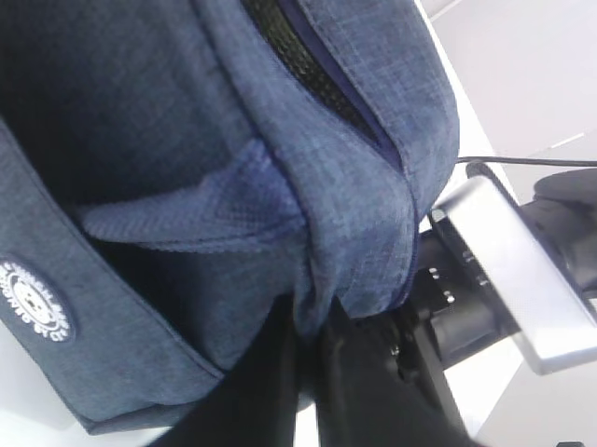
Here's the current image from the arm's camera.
Can you tell how far point 227,199 is from the camera, in centimeters? No need to be exact.
Answer: around 9cm
Point 313,302 — depth, in centimeters? No need to be exact.
Answer: around 10cm
Tell me which of point 89,254 and point 245,193 sits nearer to the lens.
Answer: point 245,193
Verify: point 327,189 has smaller depth from the camera than point 117,359.
Answer: yes
Point 230,202 — depth, in centimeters? No need to be exact.
Answer: around 9cm
Could you work out the distance between point 117,359 and point 327,189, in centimeters? No need to be exact.
Answer: around 10cm
Between point 89,254 and point 313,302, what's the distance, in centimeters? No need to be exact.
Answer: around 7cm
